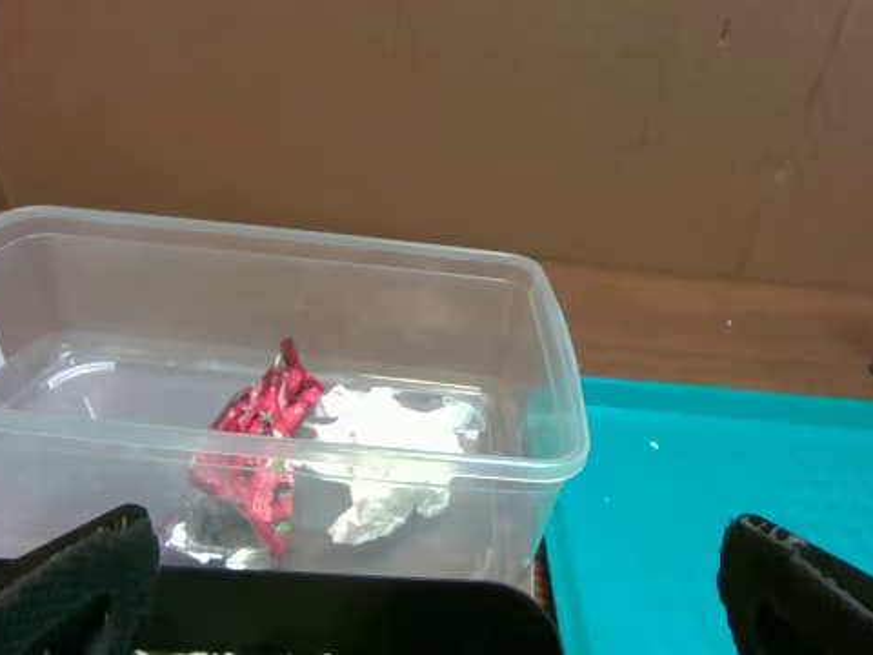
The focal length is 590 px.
The teal tray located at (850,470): how far in front of the fingers, along the direction the hand points?
approximately 226 millimetres

Sideways, where's the teal tray compared to the fingertips?
261 millimetres right

